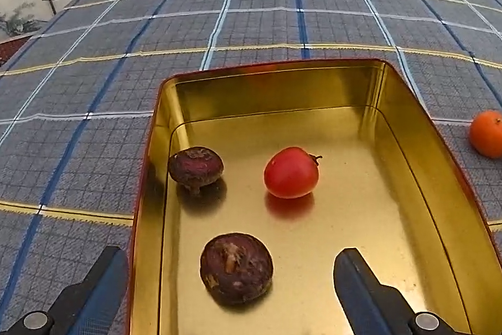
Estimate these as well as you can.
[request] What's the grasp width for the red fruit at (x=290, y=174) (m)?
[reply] Looks like 0.033 meters.
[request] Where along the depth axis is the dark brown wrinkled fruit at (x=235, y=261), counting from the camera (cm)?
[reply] About 16.3 centimeters.
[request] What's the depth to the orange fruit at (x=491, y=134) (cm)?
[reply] 20.4 centimeters, roughly.
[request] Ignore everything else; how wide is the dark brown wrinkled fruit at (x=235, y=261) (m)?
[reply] Best guess: 0.037 meters.
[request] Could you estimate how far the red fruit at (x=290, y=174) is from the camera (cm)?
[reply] Around 19.9 centimeters.
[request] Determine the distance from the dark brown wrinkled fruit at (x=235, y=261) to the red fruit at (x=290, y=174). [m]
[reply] It's about 0.065 meters.
